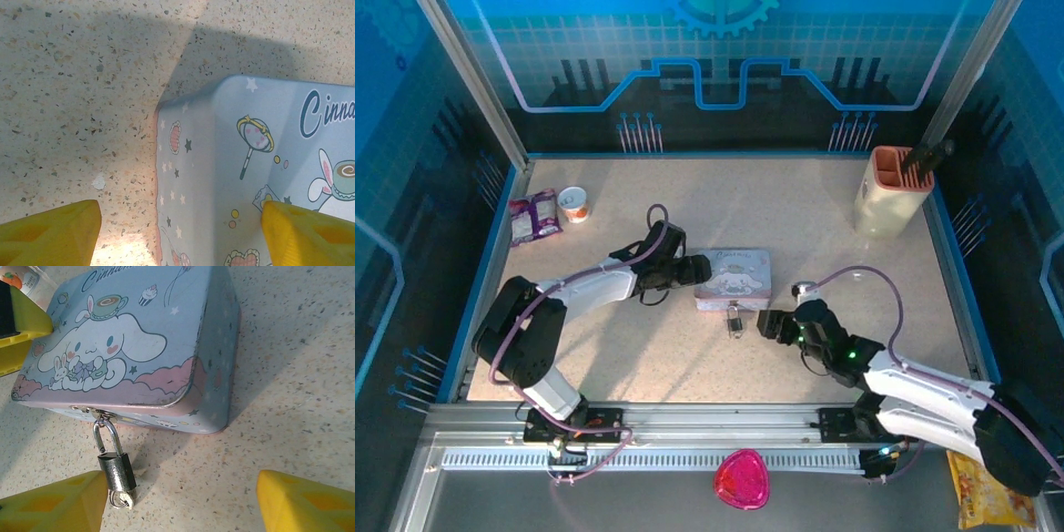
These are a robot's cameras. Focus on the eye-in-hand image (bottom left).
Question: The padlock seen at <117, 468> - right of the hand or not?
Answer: Nope

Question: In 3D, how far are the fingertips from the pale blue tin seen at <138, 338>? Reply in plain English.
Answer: That's about 87 millimeters.

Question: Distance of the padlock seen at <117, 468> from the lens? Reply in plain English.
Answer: It's about 164 millimeters away.

